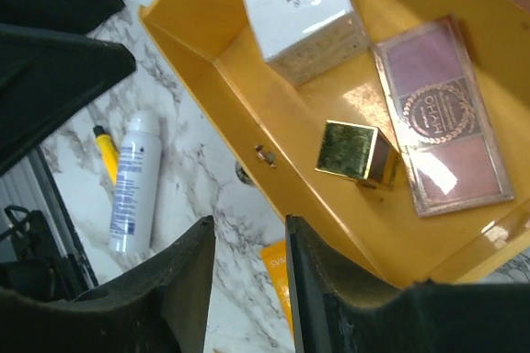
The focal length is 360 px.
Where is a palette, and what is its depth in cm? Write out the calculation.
Location: (456, 172)
Edges: (410, 30), (467, 207)
Apparent size = √((467 − 410)² + (207 − 30)²) = 186 px
Real size ≈ 10.4 cm
Depth = focal length × real size ÷ apparent size = 360 × 10.4 ÷ 186 = 20.1 cm
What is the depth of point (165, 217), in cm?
41.0
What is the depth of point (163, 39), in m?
0.217
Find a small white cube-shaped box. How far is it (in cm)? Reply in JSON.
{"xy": [306, 27], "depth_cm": 19.1}
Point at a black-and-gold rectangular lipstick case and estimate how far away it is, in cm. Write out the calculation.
Location: (358, 153)
Edges: (353, 179), (366, 126)
Apparent size = √((366 − 353)² + (179 − 126)²) = 55 px
Real size ≈ 2.3 cm
Depth = focal length × real size ÷ apparent size = 360 × 2.3 ÷ 55 = 15.1 cm
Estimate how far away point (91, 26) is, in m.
0.201
